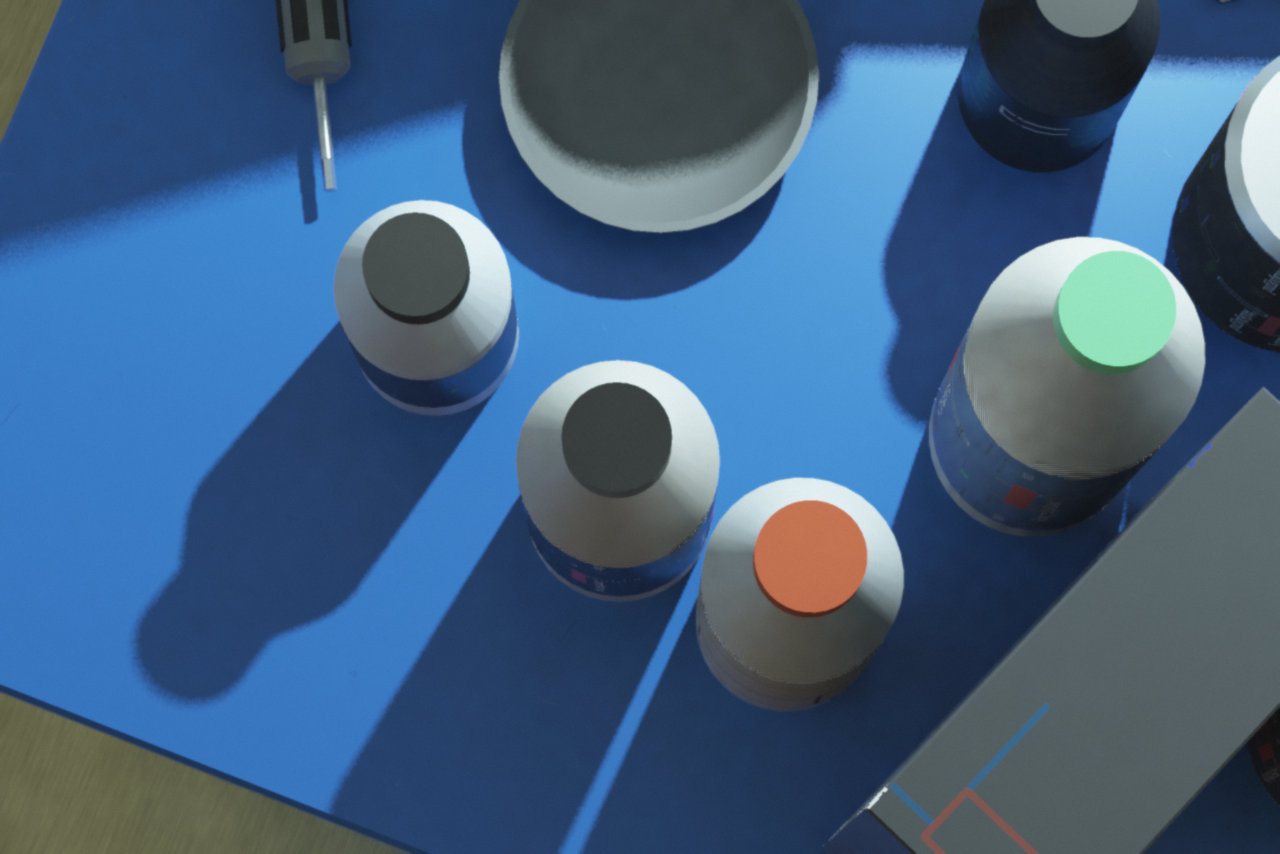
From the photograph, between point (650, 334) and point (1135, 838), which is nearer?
point (1135, 838)

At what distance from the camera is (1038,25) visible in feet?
3.355

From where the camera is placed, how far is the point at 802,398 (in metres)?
1.114

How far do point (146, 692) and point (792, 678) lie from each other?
0.728 ft

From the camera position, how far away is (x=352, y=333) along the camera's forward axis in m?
1.040

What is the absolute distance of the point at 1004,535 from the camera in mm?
1107

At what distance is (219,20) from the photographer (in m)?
1.133

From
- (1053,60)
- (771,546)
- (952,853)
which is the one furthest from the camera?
(1053,60)

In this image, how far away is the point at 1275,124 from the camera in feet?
3.329

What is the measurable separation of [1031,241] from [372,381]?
0.691 ft

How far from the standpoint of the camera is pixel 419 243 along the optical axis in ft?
3.324

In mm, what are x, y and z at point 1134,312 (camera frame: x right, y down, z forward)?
(126, -29, 911)

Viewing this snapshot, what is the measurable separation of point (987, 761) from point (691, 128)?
1.010ft

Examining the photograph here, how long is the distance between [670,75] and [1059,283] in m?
0.222

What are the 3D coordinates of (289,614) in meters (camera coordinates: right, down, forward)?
(-0.108, 0.058, 1.103)

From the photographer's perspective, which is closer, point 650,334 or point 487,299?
point 487,299

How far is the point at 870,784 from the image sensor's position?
1.094 metres

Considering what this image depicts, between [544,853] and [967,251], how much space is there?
0.229m

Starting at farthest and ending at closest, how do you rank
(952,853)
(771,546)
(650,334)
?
1. (650,334)
2. (771,546)
3. (952,853)

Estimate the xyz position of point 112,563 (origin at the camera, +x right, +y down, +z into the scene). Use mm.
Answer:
(-163, 42, 1105)

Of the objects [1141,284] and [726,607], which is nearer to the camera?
[1141,284]

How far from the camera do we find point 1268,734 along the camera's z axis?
41.54 inches

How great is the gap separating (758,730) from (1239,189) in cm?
22.4
